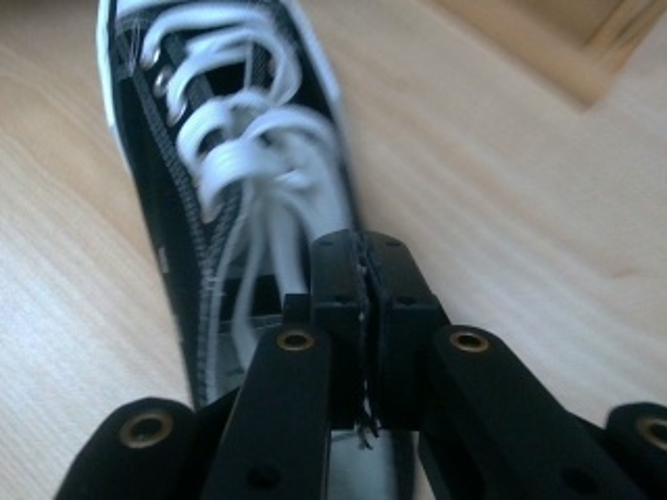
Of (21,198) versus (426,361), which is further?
(21,198)

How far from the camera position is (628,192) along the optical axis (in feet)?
0.72

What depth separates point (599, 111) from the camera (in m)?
0.23

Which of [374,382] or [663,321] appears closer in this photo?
[374,382]

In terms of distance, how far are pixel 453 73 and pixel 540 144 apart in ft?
0.18

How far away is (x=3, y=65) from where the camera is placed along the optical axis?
0.657 ft

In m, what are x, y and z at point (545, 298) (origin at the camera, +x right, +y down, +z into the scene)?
(0.091, 0.021, 0.199)

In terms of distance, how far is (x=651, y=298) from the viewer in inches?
8.06

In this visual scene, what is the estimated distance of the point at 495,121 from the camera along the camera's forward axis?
222 millimetres

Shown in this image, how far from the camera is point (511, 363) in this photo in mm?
70

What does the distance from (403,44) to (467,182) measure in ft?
0.26

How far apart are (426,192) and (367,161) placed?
0.03 metres

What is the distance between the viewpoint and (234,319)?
0.14m

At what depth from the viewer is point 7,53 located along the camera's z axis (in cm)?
20.2

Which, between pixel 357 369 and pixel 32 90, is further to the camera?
pixel 32 90

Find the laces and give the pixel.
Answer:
[234,157]

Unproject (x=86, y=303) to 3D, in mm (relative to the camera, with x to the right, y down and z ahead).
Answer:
(-99, 21, 176)

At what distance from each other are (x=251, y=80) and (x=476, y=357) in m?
0.14
